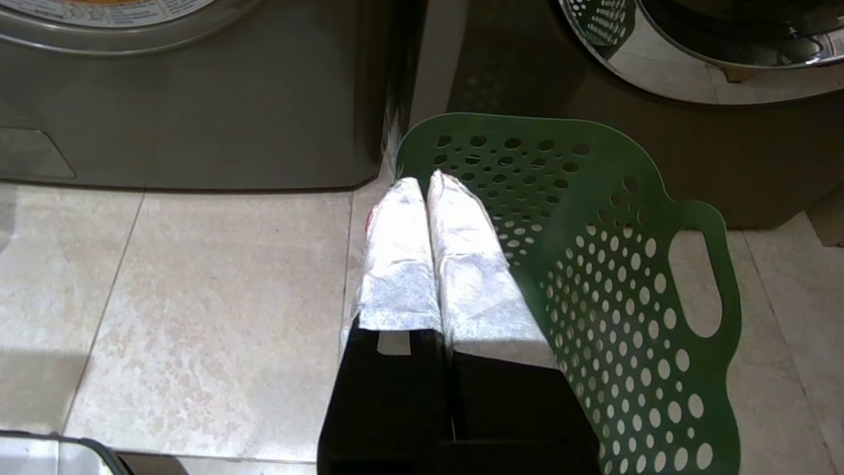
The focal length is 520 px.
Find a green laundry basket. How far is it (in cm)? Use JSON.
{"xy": [562, 178], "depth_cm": 61.7}
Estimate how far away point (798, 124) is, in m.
0.648
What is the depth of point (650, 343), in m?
0.518
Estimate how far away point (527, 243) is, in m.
0.725
